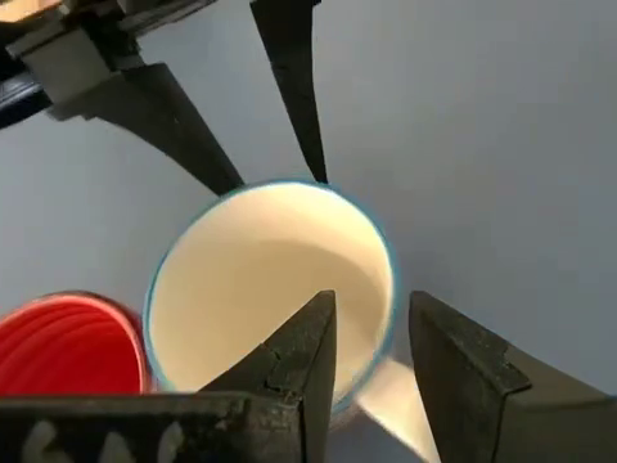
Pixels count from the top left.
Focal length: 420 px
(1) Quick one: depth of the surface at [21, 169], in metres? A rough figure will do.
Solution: Relative to the camera, the surface at [21, 169] sits at a depth of 0.37 m.
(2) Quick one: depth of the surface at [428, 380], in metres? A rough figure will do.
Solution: Relative to the camera, the surface at [428, 380] sits at a depth of 0.09 m.
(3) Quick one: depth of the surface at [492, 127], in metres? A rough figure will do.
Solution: Relative to the camera, the surface at [492, 127] sits at a depth of 0.27 m.
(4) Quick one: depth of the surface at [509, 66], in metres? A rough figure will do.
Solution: Relative to the camera, the surface at [509, 66] sits at a depth of 0.29 m.
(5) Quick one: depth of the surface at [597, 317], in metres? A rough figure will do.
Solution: Relative to the camera, the surface at [597, 317] sits at a depth of 0.20 m.
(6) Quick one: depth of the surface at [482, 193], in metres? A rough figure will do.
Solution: Relative to the camera, the surface at [482, 193] sits at a depth of 0.25 m.
